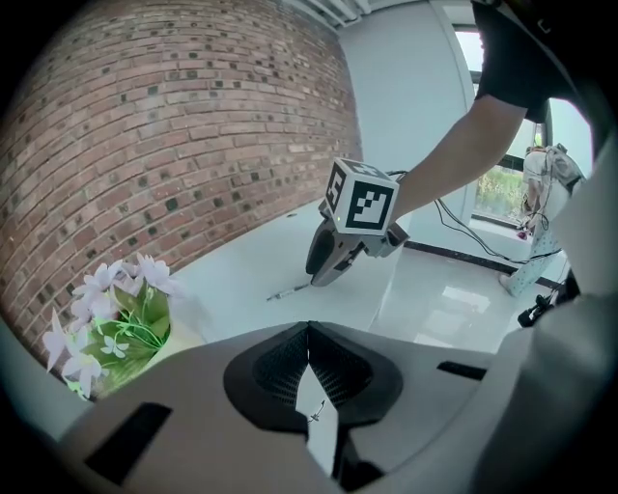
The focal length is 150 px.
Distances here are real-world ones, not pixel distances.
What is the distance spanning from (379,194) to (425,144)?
1665 millimetres

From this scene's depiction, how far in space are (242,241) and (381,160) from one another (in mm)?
1624

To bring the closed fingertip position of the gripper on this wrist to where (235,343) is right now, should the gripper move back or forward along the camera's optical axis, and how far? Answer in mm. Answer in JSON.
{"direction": "back", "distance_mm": 40}

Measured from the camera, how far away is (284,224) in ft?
2.220

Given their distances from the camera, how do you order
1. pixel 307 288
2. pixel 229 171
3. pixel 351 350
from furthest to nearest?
1. pixel 229 171
2. pixel 307 288
3. pixel 351 350

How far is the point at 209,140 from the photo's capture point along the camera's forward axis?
452mm

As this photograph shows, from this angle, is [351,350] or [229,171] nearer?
[351,350]

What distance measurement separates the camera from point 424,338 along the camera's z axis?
720 millimetres

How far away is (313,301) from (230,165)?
0.653 metres

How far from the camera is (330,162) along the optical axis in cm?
106.3

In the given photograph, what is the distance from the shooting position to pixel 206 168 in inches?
18.98

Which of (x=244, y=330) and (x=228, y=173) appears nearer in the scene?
(x=244, y=330)

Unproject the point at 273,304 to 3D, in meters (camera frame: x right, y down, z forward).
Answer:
(-0.069, 0.110, 0.275)

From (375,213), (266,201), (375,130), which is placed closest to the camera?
(375,213)

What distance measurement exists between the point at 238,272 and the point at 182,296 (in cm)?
17.8

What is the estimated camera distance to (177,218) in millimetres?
448

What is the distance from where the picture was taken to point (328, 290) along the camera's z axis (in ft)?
0.941

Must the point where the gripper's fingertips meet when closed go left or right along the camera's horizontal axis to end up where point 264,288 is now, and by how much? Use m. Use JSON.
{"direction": "left", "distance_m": 0.109}

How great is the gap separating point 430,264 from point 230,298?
174.3 centimetres

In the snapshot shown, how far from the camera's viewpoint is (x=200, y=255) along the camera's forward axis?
54.4 centimetres

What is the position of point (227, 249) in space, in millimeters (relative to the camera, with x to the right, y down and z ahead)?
(-325, 3, 543)

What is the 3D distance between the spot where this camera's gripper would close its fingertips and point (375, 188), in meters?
0.135

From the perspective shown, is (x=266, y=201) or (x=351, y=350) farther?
(x=266, y=201)

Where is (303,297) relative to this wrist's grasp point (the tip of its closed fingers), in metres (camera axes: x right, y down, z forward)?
(-0.018, 0.044, 0.171)

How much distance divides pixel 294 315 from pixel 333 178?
0.747 ft

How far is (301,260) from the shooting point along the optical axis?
393mm

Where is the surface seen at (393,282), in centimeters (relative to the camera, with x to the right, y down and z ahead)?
(76.4, 30.4, 119.9)
